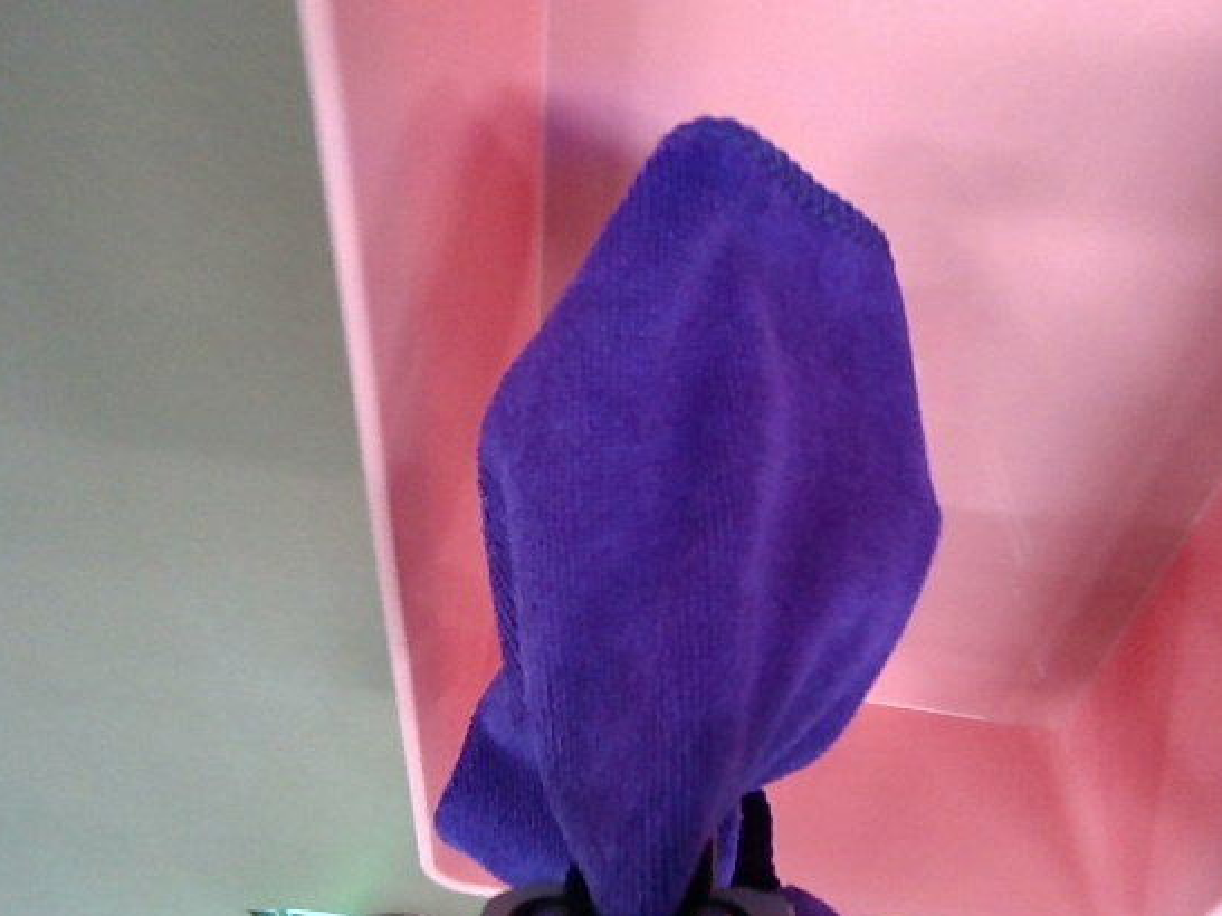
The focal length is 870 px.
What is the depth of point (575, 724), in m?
0.122
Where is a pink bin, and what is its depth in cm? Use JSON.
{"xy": [1147, 211], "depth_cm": 22.6}
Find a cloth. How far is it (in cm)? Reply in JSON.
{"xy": [704, 485], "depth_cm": 13.7}
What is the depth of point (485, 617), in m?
0.269
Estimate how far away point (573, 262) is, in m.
0.244
